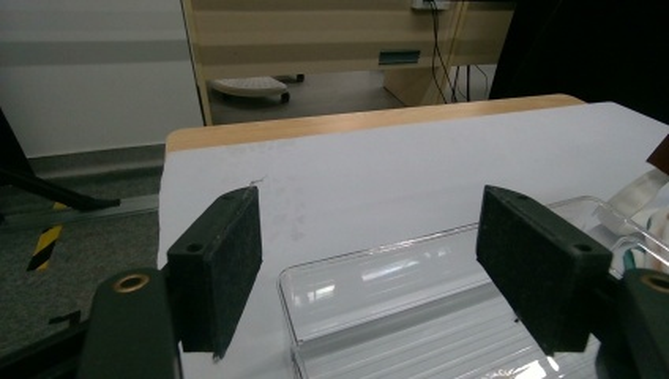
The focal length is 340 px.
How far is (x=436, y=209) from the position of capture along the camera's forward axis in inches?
14.34

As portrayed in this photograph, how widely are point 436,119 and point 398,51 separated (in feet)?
3.607

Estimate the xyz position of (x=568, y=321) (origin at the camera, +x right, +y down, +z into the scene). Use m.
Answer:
(0.048, 0.027, 0.070)

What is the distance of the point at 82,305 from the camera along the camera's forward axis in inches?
35.16

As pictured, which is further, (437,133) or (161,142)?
(161,142)

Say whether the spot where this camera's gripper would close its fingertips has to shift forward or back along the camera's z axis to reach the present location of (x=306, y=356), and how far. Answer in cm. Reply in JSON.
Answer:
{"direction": "forward", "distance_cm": 11.7}

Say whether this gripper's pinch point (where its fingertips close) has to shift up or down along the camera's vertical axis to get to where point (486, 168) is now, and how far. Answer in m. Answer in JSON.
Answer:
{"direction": "up", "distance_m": 0.035}

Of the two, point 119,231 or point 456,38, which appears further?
point 456,38

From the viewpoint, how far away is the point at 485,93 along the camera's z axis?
1.849 m

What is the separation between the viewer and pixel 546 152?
0.479 m

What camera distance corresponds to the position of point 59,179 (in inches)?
51.29

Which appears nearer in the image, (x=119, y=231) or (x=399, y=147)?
(x=399, y=147)

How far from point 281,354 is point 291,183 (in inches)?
7.59

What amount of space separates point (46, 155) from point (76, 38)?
1.520 ft

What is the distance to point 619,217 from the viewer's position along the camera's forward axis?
0.820 ft

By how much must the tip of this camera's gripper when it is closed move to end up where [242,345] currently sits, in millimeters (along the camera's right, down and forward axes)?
(-73, 99, 121)

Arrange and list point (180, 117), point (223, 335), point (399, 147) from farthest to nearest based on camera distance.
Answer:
point (180, 117), point (399, 147), point (223, 335)

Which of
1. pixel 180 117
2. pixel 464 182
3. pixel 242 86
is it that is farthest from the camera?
pixel 242 86

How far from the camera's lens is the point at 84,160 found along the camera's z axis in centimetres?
130.7

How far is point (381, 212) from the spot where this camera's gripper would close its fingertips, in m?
0.246

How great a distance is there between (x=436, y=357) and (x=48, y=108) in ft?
4.800

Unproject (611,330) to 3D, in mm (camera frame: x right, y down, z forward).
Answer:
(51, 26, 63)

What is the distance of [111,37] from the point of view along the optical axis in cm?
111.3

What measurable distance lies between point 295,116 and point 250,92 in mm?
278

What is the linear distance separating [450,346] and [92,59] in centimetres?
137.2

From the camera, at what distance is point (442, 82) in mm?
1689

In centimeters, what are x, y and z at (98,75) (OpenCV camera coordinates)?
(-81.0, -39.3, 116.4)
